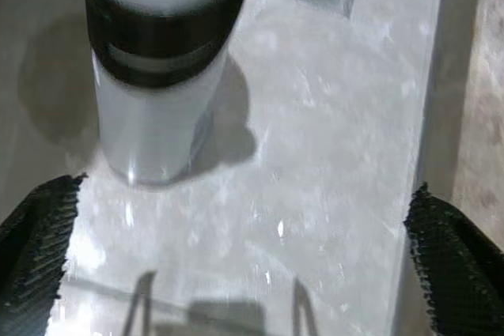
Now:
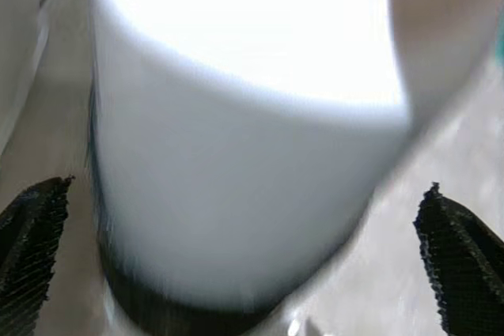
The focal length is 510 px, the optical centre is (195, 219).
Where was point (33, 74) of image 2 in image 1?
out of view
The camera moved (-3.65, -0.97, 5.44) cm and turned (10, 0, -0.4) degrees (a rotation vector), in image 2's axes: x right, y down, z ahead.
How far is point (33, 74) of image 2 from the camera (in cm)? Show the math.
In image 1: out of view, so can't triangulate
Depth ≈ 34.9 cm
